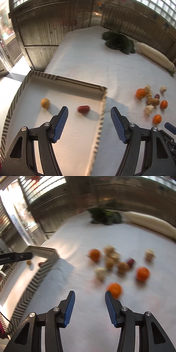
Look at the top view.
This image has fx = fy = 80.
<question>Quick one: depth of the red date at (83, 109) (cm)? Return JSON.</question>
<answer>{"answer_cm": 17.8}</answer>
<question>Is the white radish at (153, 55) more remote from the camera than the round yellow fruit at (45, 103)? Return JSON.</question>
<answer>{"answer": true}</answer>
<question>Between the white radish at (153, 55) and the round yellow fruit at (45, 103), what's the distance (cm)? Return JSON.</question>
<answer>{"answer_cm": 52.5}</answer>
